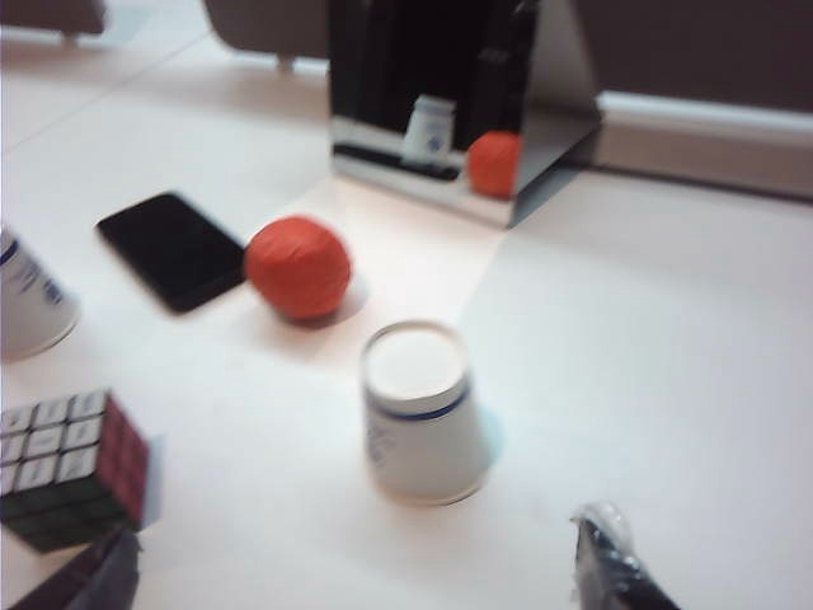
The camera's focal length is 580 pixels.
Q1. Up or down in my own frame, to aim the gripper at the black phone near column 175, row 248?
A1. down

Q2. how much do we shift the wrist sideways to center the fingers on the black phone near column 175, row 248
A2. left by 19.9 centimeters

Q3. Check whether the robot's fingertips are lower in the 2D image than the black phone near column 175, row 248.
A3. yes

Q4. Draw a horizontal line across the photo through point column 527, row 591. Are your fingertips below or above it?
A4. above

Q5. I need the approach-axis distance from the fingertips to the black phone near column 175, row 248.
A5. approx. 37.3 centimeters

